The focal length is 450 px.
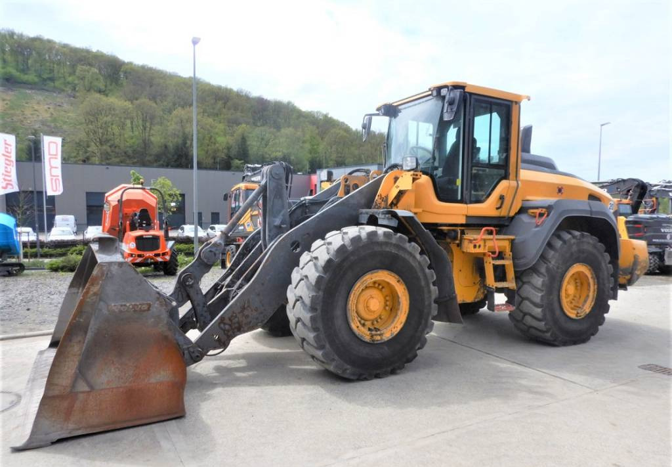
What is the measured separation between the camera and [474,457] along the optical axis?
2.93m

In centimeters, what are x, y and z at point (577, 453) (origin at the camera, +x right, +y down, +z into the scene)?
(159, 145, 299)

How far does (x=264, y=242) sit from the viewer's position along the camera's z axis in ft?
16.6

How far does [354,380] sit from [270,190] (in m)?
2.14

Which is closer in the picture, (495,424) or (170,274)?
(495,424)

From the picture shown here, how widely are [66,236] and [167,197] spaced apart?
12018mm

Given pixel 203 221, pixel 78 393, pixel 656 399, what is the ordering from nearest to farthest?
pixel 78 393 → pixel 656 399 → pixel 203 221

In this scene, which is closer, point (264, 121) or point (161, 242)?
point (161, 242)

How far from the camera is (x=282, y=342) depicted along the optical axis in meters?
5.50

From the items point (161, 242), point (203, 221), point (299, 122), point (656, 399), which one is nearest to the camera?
point (656, 399)

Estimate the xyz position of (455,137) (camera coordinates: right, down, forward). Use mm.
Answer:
(1372, -1098, 5203)

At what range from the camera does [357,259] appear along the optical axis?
4.11 metres

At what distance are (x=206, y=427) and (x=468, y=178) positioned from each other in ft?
12.3

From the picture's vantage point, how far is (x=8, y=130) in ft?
247

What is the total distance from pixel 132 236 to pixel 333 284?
1012 cm

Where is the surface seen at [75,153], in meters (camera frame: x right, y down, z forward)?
(-40.22, -12.34, 70.00)

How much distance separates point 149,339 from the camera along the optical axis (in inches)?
134

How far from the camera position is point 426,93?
5383mm

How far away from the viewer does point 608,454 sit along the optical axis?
299 cm

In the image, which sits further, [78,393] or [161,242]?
[161,242]

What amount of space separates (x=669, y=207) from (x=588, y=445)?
57.6ft

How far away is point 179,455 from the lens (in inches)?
114

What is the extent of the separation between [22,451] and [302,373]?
7.41 feet
